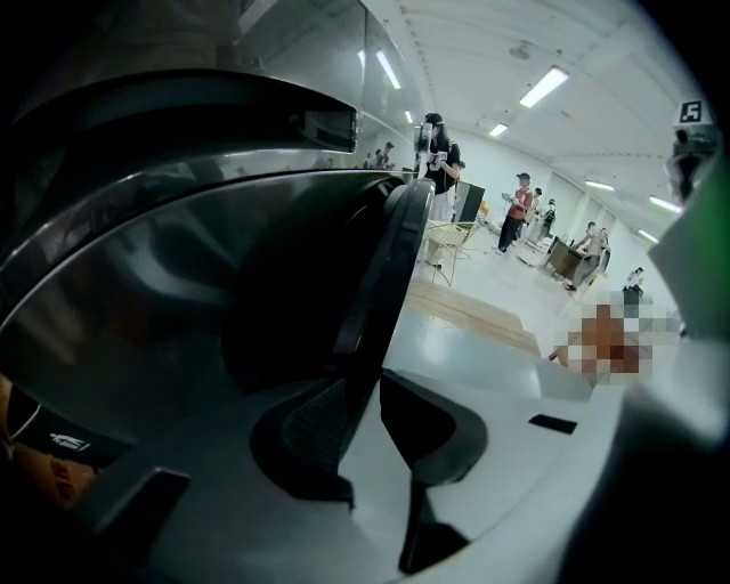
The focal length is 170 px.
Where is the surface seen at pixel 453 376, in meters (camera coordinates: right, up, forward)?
(0.431, -0.424, 0.734)

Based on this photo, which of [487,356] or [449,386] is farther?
[487,356]

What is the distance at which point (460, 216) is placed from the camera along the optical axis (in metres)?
2.483

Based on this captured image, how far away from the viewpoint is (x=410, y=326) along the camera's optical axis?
3.075 ft

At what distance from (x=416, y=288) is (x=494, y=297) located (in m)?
1.085

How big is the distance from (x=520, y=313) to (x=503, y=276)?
80.5 cm

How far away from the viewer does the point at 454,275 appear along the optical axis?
6.431 ft

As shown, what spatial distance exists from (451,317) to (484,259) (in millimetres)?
2010

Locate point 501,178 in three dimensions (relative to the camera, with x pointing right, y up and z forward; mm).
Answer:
(3608, 2962, 3371)

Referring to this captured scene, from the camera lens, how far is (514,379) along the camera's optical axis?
0.717 metres

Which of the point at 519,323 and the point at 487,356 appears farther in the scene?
the point at 519,323

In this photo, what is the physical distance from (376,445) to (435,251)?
1.961 meters

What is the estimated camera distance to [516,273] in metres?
2.308

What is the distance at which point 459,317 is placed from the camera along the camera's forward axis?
46.43 inches

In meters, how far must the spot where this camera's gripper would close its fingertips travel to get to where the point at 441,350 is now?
0.874

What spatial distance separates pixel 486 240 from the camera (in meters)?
3.314

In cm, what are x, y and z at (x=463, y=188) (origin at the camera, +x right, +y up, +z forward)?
(155.9, 160.5, 227.5)

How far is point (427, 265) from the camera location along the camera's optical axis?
205.2cm

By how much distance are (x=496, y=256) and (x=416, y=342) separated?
2975mm

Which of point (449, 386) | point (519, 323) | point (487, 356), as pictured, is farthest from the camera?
point (519, 323)

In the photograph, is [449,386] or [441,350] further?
[441,350]

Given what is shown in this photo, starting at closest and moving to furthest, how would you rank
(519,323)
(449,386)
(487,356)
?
(449,386) < (487,356) < (519,323)

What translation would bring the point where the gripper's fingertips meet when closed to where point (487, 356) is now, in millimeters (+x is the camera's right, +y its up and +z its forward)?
(696, -328, 722)

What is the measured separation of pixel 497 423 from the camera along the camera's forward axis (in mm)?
544

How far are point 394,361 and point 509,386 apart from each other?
668mm
